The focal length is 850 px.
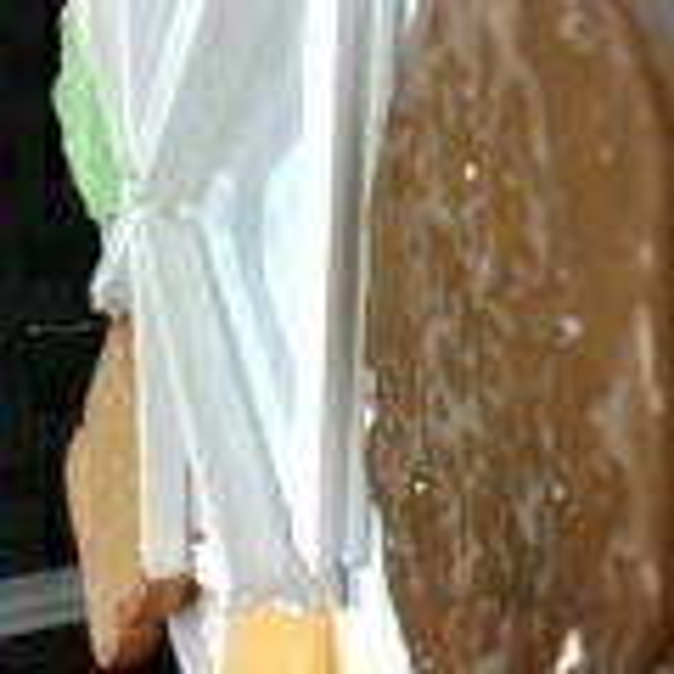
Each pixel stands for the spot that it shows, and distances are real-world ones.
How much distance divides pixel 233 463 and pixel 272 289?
1.39 inches

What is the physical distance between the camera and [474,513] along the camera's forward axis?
7.2 centimetres

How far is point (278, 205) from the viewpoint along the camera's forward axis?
0.15 meters

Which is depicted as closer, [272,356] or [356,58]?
[356,58]

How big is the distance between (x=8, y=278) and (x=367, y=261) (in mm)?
562

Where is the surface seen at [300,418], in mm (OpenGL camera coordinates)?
(-9, -8, -122)

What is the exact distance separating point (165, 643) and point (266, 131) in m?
0.70

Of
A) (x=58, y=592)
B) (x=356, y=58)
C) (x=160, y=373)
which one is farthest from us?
(x=58, y=592)

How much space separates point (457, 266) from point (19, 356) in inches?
24.44

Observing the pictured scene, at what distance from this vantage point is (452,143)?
74 millimetres

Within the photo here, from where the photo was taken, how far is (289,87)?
127 mm

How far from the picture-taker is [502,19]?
6.2cm

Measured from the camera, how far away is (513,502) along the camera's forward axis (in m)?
0.06

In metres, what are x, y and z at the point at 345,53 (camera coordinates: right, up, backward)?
(-0.002, 0.036, -0.100)

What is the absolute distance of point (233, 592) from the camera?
125 millimetres

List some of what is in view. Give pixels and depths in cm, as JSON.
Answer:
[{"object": "patty", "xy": [519, 351], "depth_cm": 6.0}]

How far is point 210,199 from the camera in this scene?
165 mm

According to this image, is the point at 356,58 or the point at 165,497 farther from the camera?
the point at 165,497
